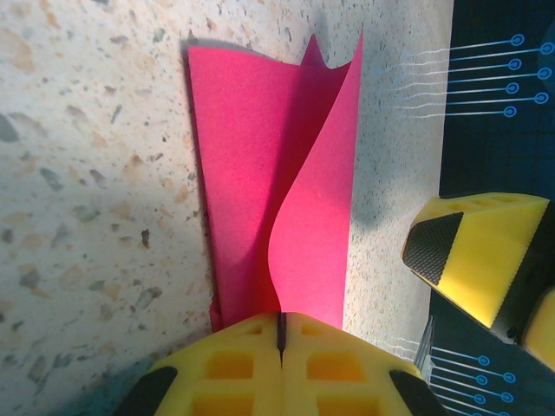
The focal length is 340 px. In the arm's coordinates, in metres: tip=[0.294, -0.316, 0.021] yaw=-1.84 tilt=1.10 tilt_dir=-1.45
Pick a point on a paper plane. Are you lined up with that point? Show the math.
Paper plane: pixel (251, 173)
Going straight down, the gripper lands at: (248, 322)
Error right in the image ≈ -0.003 m
Error up in the image ≈ 0.044 m
Image right, in the arm's axes = (cos(yaw), sin(yaw)) = (cos(-1.84), sin(-1.84)) = (-0.266, -0.964)
Image up, in the arm's axes = (-sin(yaw), cos(yaw)) = (0.964, -0.266)
Move = error right * image right + error up * image up = -0.003 * (-0.266, -0.964) + 0.044 * (0.964, -0.266) = (0.043, -0.009) m
New position = tip + move = (0.294, -0.316) + (0.043, -0.009) = (0.337, -0.325) m
Length of the move = sqrt(0.043^2 + (-0.009)^2) = 0.044 m
Lined up (within 0.02 m)? 0.044 >= 0.02, so no
